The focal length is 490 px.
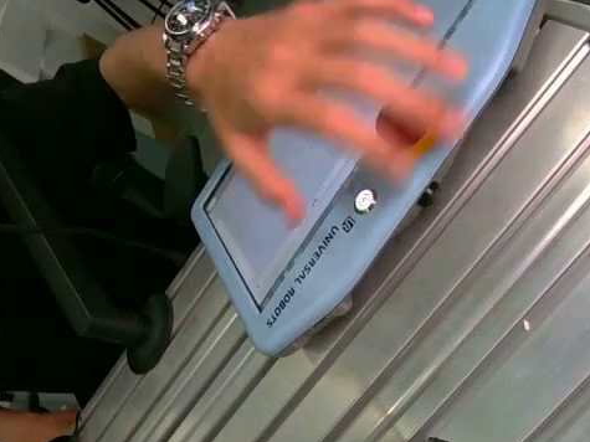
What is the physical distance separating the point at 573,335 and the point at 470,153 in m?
0.105

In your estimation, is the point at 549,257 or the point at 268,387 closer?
the point at 549,257

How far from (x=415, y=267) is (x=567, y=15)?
0.505ft

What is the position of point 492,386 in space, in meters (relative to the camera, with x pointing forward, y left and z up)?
(0.226, -0.092, -0.077)

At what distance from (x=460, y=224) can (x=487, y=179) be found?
27mm

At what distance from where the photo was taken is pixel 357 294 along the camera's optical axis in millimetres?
283

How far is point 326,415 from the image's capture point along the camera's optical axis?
0.275 meters

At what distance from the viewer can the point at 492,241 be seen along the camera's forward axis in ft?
0.796

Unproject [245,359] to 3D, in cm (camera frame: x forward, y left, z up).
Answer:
(31.8, 3.1, -8.8)

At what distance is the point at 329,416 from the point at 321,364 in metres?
0.028

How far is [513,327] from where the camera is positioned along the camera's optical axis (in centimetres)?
22.7

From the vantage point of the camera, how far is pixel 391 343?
26.2cm

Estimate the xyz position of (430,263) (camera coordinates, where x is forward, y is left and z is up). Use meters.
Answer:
(0.260, -0.072, -0.023)

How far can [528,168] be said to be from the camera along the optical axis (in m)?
0.240

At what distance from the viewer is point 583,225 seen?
218mm

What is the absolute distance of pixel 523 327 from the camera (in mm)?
224

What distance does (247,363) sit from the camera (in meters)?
0.316

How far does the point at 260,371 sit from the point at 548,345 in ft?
0.550

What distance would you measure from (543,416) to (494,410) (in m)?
0.021
